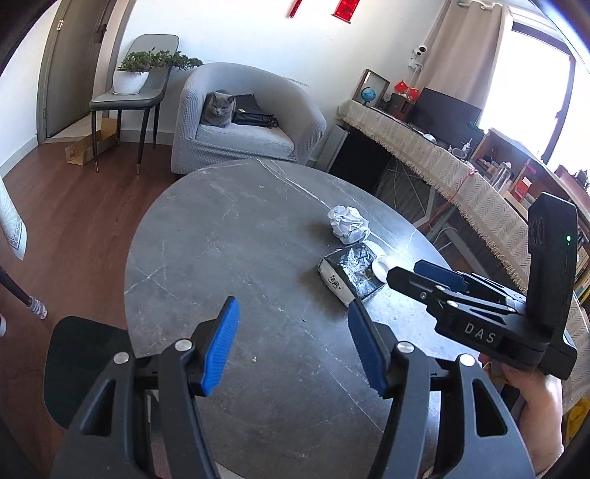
For my depth test, please say which of pixel <458, 174> and pixel <357, 111> is the farther object. -> pixel <357, 111>
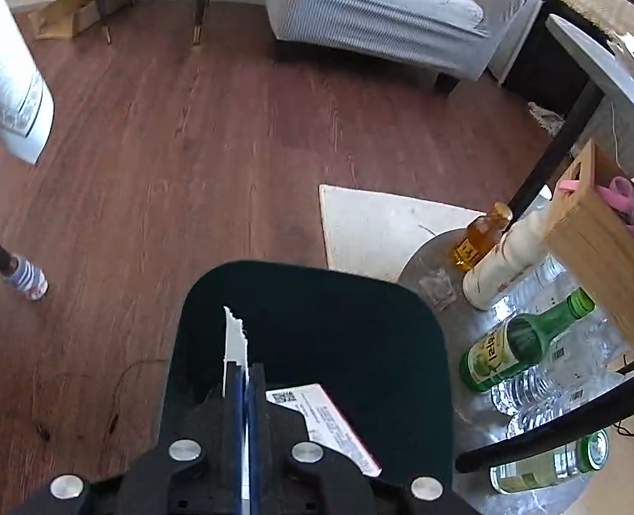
For my depth test, please say which of pixel <51, 135> and pixel <228, 45> is the farther object. -> pixel <228, 45>
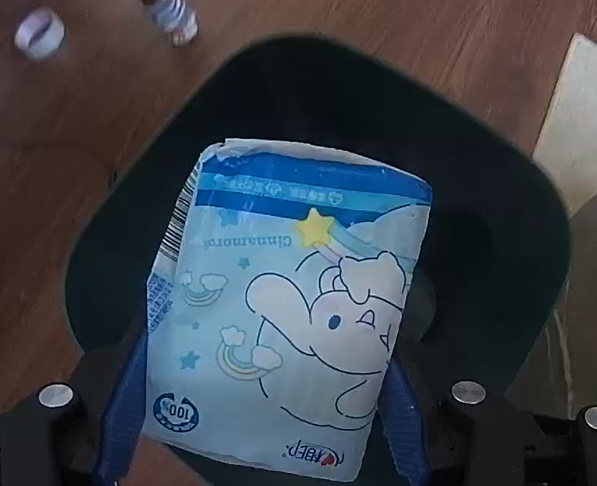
For my depth test, please say which of pixel <305, 126> and pixel <106, 425> is the farther object. -> pixel <305, 126>
